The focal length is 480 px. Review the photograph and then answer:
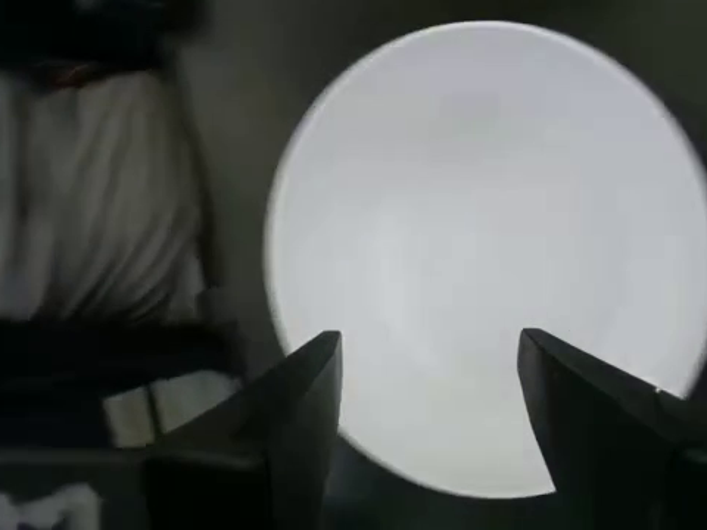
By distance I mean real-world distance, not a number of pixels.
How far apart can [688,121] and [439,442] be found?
14.6 centimetres

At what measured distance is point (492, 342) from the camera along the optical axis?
0.705ft

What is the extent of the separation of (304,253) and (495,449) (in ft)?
0.349

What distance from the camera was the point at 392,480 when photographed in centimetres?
26.1

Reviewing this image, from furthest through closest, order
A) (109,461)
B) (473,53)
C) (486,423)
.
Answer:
(486,423) → (473,53) → (109,461)

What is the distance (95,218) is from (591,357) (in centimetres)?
39.7

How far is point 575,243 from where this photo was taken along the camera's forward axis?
0.613ft

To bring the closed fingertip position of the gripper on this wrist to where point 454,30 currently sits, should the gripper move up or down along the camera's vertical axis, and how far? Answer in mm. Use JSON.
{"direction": "up", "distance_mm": 94}

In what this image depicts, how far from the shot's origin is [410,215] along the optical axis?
0.217 meters

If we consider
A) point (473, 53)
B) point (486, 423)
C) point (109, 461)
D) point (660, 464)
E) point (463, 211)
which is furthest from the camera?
point (463, 211)

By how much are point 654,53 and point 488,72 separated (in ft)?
0.198

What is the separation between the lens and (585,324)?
187 millimetres

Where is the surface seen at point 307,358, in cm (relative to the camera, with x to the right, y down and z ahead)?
(-0.8, 1.7, 8.8)

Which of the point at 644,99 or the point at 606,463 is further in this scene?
the point at 644,99

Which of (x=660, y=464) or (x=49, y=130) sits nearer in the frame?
(x=660, y=464)

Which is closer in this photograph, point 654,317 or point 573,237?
point 654,317

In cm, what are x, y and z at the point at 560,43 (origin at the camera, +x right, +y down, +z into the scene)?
(6.0, -6.5, 13.5)

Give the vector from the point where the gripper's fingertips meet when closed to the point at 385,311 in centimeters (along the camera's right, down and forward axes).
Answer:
(-0.3, 0.2, 10.8)

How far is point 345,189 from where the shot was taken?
20.4cm

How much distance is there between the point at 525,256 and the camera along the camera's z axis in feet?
0.664

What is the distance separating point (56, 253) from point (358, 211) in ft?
0.951

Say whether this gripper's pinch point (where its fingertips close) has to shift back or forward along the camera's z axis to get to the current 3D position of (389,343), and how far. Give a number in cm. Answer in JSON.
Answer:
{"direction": "forward", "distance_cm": 10.2}

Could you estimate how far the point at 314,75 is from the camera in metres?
0.257

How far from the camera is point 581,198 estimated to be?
18.2 cm

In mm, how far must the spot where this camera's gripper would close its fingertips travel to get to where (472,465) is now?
84

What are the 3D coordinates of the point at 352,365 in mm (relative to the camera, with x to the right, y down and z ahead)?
(0, 41, 195)

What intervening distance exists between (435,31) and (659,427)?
0.447 feet
